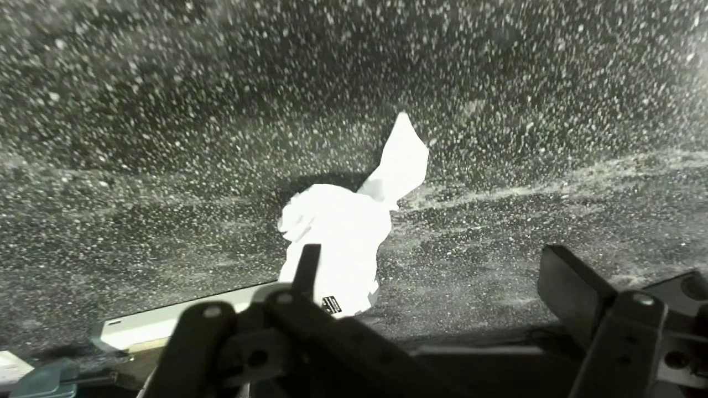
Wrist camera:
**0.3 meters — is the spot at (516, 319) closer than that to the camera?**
no

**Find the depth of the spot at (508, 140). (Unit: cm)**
31.7 centimeters

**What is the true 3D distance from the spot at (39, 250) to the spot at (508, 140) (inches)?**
15.7 inches

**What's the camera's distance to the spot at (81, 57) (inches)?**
8.9 inches

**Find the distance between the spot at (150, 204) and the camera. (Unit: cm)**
32.0 centimeters

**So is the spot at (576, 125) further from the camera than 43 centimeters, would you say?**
no

